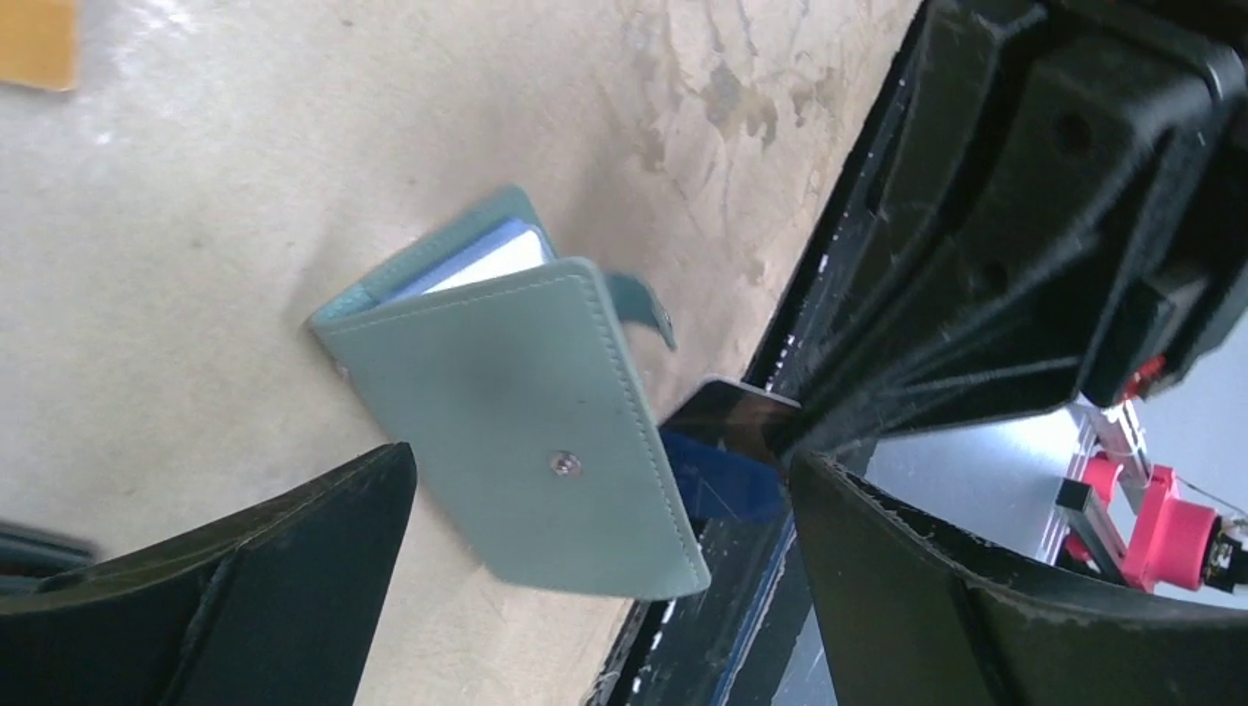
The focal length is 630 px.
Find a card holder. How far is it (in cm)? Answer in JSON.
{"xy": [487, 364], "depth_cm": 15.4}
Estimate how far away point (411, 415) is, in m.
0.17
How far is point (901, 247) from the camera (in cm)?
14.9
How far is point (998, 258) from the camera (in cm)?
12.8
